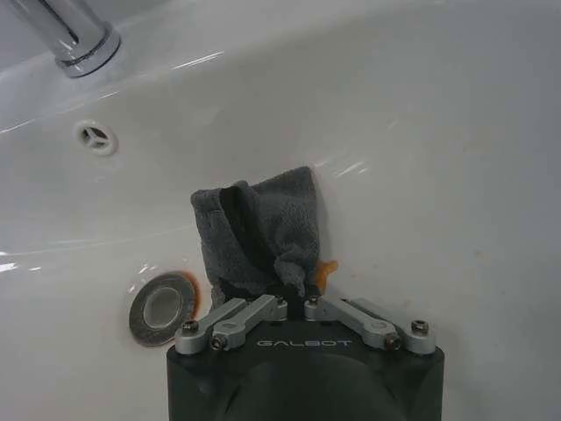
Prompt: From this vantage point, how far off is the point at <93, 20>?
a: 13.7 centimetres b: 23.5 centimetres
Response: b

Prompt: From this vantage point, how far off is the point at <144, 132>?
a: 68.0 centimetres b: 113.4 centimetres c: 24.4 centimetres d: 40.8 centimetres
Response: c

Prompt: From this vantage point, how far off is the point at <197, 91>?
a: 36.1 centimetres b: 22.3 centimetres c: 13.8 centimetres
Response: b

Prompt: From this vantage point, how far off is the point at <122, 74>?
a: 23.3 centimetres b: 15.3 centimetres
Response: a

